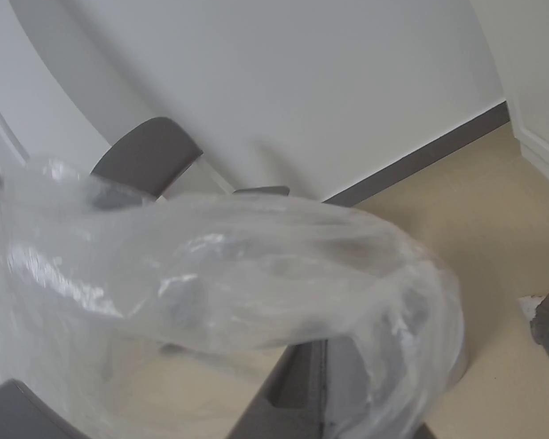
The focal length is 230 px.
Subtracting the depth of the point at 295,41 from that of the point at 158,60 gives 0.130 m.
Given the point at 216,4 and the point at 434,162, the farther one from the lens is the point at 434,162.
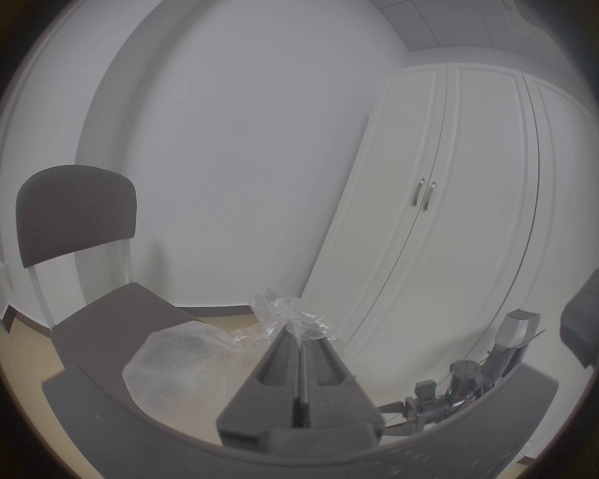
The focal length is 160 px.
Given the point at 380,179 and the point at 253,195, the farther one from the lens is the point at 253,195.
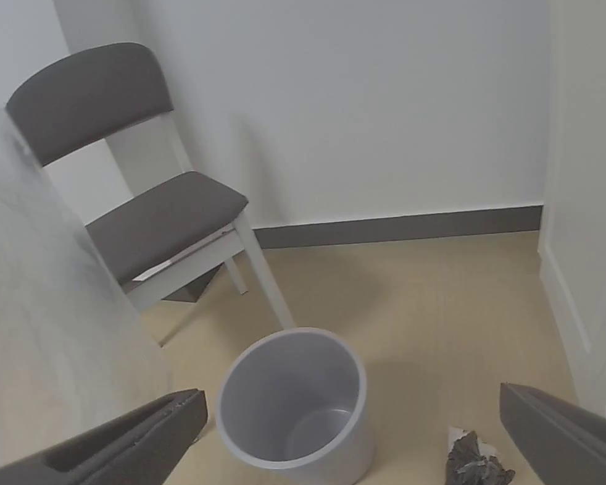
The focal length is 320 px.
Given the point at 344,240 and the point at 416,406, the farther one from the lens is the point at 344,240.
